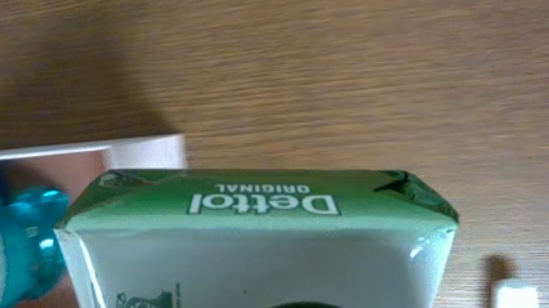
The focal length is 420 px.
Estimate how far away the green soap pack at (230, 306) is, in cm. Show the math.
Actual size ≈ 5.0 cm
Edge pixels: (80, 306), (429, 306)
Size in the image = 429 - 80 = 349 px
Distance from the camera = focal length * actual size / size in the image = 420 * 5.0 / 349 = 6.0 cm
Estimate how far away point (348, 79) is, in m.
0.252
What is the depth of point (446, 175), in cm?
25.2
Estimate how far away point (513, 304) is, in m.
0.242
